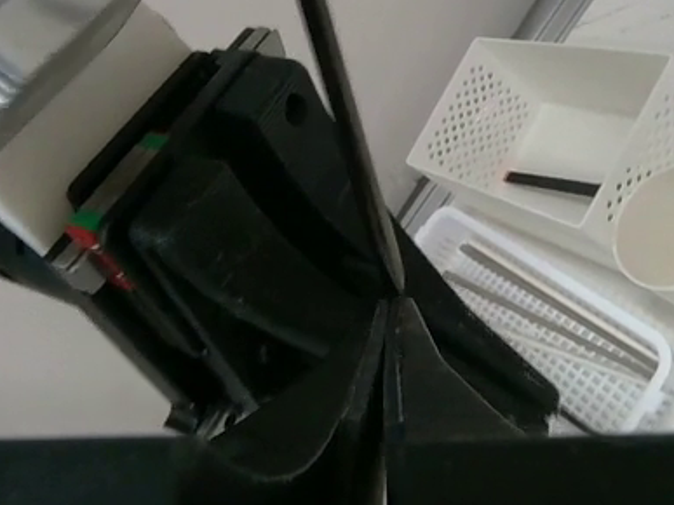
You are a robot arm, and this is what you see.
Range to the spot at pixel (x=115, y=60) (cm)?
15.4 centimetres
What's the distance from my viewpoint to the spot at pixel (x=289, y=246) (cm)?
15.9 centimetres
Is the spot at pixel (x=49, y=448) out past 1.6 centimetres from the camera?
yes
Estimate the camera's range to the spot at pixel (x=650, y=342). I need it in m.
0.384 metres
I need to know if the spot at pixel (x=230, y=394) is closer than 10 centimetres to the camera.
no
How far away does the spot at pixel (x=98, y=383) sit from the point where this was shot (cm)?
75.4 centimetres
